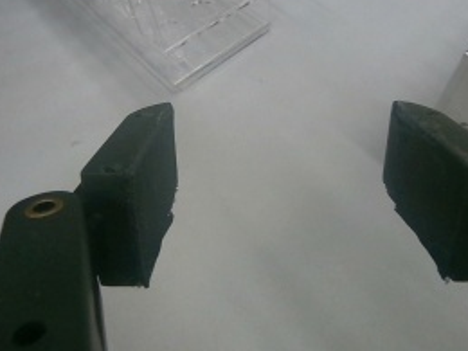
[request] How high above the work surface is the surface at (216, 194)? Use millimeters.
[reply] Measured up from the work surface, the surface at (216, 194) is at 0 mm.
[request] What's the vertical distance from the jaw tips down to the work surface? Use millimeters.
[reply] To bring its tips level with the work surface, the hand must descend 82 mm.
